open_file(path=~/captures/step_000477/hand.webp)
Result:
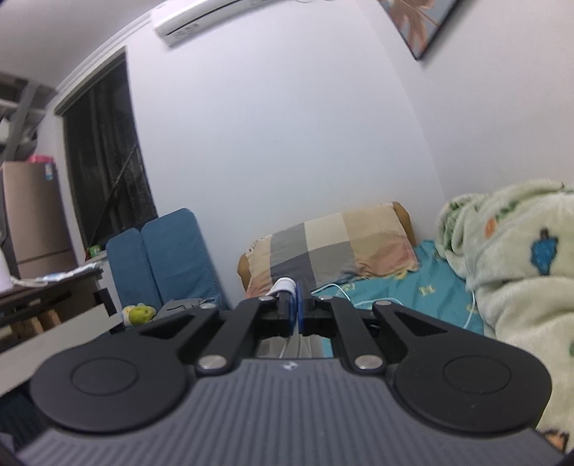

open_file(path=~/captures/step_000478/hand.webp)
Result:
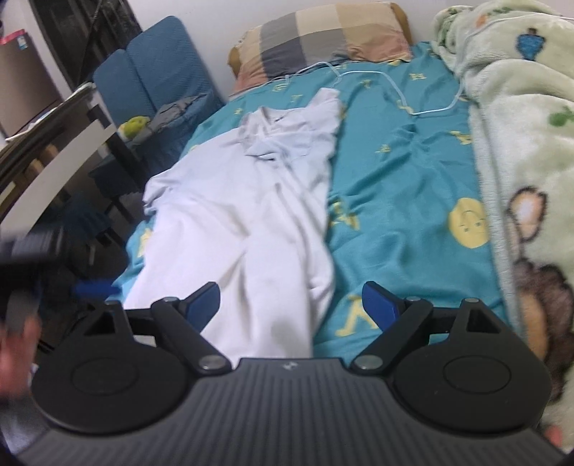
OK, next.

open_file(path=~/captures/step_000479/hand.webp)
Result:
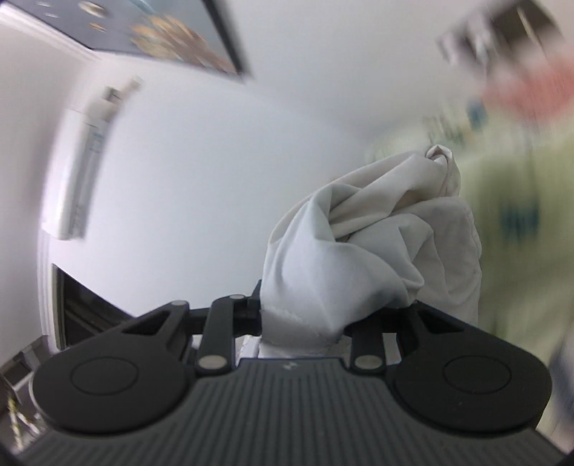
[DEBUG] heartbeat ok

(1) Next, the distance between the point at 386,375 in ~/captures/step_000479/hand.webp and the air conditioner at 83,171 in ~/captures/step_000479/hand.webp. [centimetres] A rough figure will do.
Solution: 184 centimetres
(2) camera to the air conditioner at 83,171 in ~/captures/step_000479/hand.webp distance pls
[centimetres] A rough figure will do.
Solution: 128 centimetres
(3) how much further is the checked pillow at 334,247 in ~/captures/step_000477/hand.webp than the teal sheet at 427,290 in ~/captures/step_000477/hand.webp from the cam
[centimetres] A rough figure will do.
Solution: 40 centimetres
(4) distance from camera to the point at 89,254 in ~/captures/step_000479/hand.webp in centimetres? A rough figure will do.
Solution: 145 centimetres
